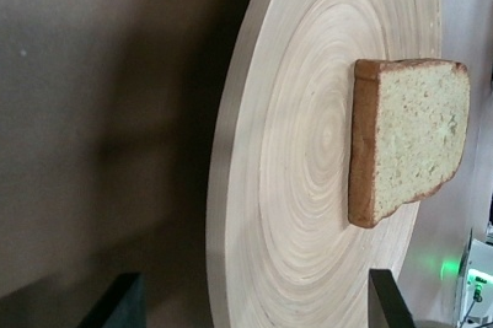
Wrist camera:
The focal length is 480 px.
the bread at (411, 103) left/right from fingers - Right: 4 inches.
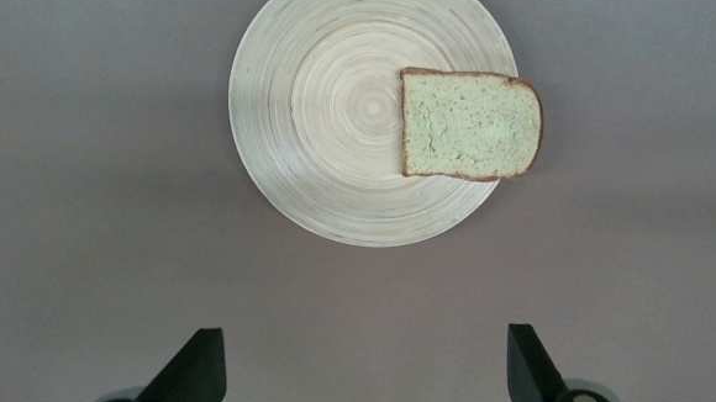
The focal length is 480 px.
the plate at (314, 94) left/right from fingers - Left: 3 inches.
